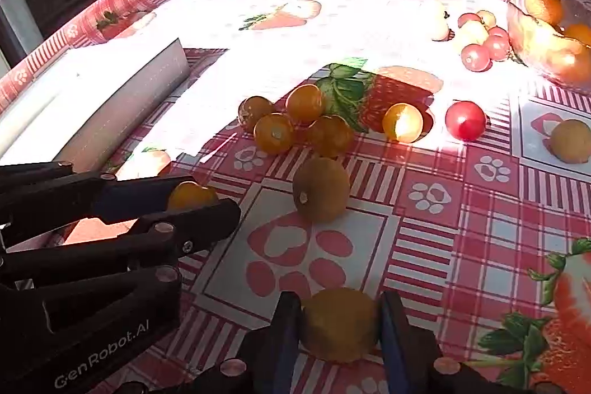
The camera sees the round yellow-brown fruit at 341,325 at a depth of 10.8 cm.
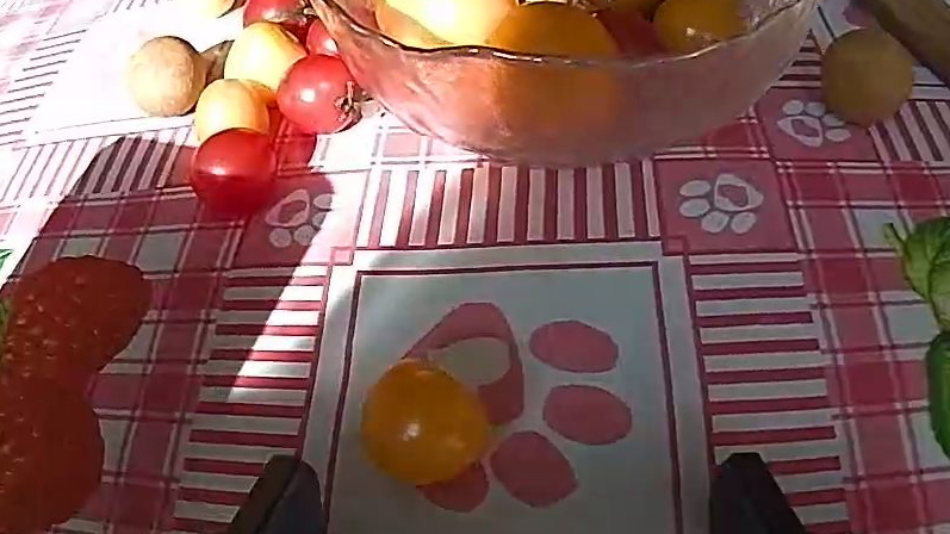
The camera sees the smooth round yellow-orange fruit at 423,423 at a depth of 12.0 cm.
